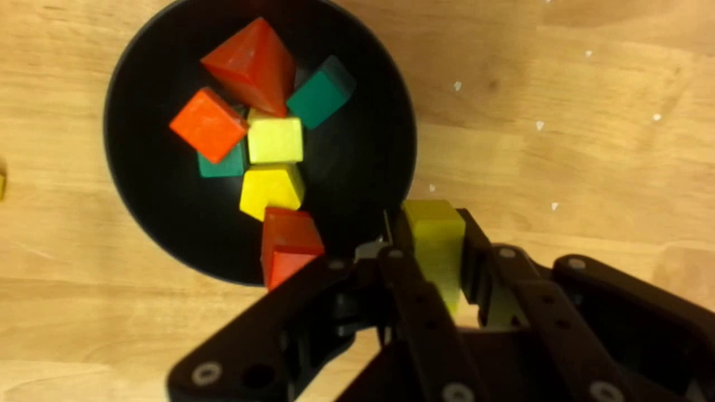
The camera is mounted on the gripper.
Input: What's the camera depth reading for the point at (225, 269)? Report lengths in cm.
Output: 25.6 centimeters or so.
Input: Which would the camera see as farther away: the point at (676, 273) or the point at (640, 57)?
Output: It's the point at (676, 273).
Input: Which is at less depth: the point at (104, 218) or the point at (219, 357)?
Output: That would be the point at (219, 357).
Input: How far into the scene is the point at (0, 92), counting from the camera? Report lengths in cm.
Output: 26.3 centimeters from the camera.
Input: camera to the point at (270, 193) distance pls
Report lengths in cm.
Output: That's 26.0 centimeters.
